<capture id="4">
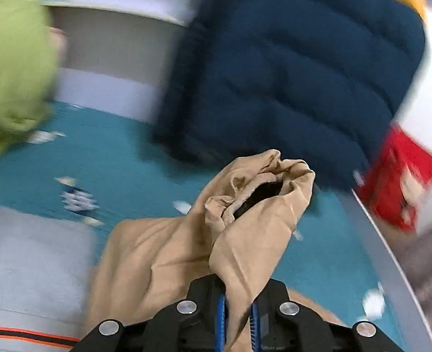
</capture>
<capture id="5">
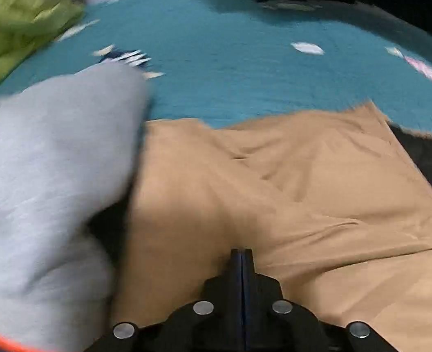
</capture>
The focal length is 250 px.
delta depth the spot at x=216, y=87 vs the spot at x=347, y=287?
5.7 inches.
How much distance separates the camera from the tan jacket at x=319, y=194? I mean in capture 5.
5.2 inches.
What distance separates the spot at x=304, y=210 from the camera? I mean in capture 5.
4.9 inches.
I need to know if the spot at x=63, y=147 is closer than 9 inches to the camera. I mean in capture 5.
Yep.
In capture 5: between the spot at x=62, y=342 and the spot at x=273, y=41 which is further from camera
The spot at x=273, y=41.
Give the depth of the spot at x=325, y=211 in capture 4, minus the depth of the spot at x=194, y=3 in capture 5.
11.5 inches.
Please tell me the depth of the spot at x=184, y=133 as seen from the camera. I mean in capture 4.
21.2 inches.
